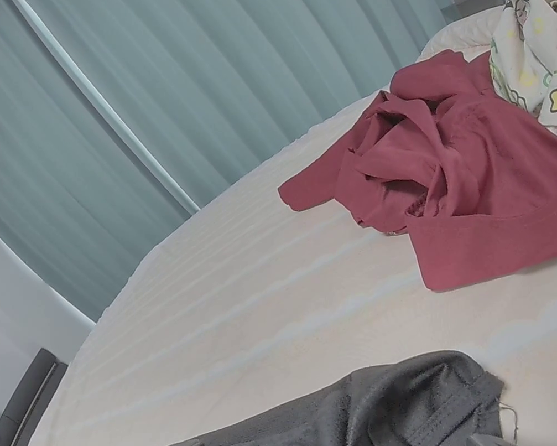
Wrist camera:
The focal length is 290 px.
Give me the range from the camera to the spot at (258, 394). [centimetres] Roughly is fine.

18

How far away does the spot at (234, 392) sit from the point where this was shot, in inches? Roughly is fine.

8

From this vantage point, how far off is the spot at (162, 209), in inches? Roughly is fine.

70

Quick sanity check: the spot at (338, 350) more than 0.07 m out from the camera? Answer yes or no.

Yes.

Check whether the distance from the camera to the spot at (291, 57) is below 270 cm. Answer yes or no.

Yes.

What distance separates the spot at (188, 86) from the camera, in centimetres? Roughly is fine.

145

